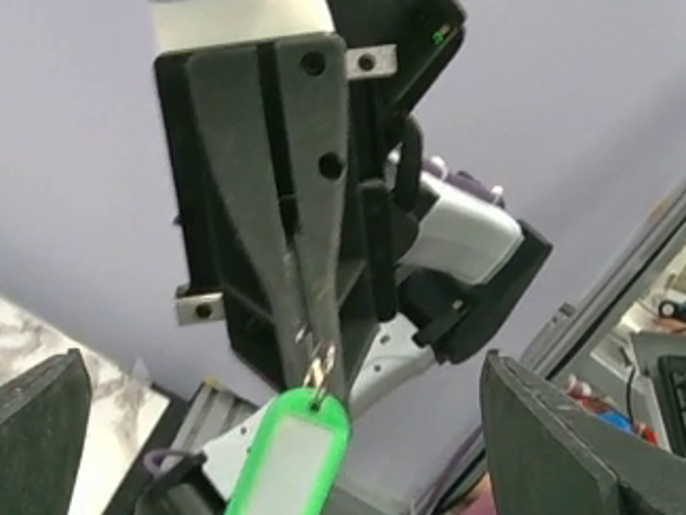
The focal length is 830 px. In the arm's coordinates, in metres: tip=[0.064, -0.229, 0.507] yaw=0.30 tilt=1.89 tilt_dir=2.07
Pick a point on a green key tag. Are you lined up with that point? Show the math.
Green key tag: at (300, 444)
Where the gripper would land, going straight down: below the picture
Offset right in the picture ≈ 0.021 m
Offset up in the picture ≈ 0.026 m
Picture right, in the arm's axes = (cos(yaw), sin(yaw)) = (cos(0.30), sin(0.30)) = (0.955, 0.296)
Picture up, in the arm's axes = (-sin(yaw), cos(yaw)) = (-0.296, 0.955)
Move = offset right × picture right + offset up × picture up = 0.021 × (0.955, 0.296) + 0.026 × (-0.296, 0.955) = (0.012, 0.031) m
Target = tip + move = (0.064, -0.229) + (0.012, 0.031) = (0.076, -0.198) m
Distance to move = √(0.012² + 0.031²) = 0.033 m
Lined up (within 0.02 m)? 0.033 ≥ 0.02, so no
